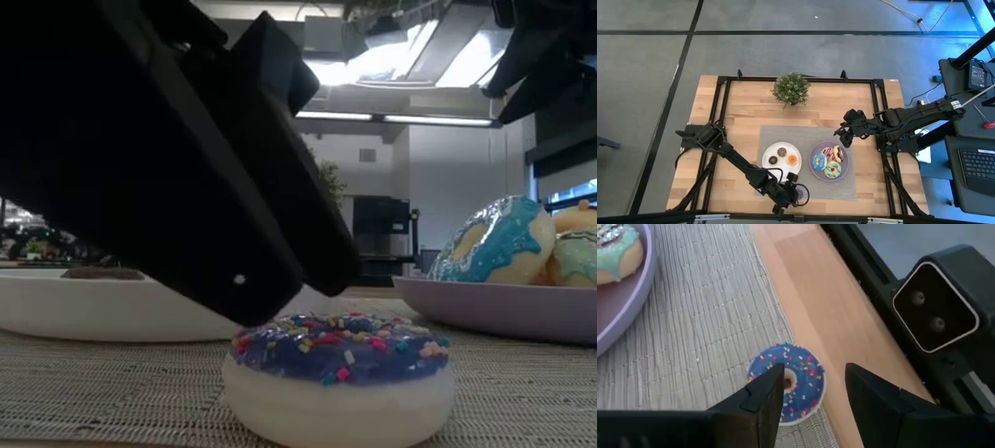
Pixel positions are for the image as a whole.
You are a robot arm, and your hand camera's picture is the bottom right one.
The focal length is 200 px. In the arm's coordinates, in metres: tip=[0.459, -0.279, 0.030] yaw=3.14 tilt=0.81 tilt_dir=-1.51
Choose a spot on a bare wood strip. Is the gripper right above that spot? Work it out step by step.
Bare wood strip: pixel (827, 305)
Going straight down, the gripper lands at: (816, 380)
Gap right in the image ≈ 0.012 m
Gap up in the image ≈ 0.065 m
Image right, in the arm's axes = (cos(yaw), sin(yaw)) = (cos(3.14), sin(3.14)) = (-1.000, 0.002)
Image up, in the arm's axes = (-sin(yaw), cos(yaw)) = (-0.002, -1.000)
Move = gap right × image right + gap up × image up = 0.012 × (-1.000, 0.002) + 0.065 × (-0.002, -1.000) = (-0.012, -0.065) m
New position = tip + move = (0.459, -0.279) + (-0.012, -0.065) = (0.447, -0.344) m
Distance to move = √((-0.012)² + (-0.065)²) = 0.066 m
Lined up (within 0.02 m)? 0.066 ≥ 0.02, so no
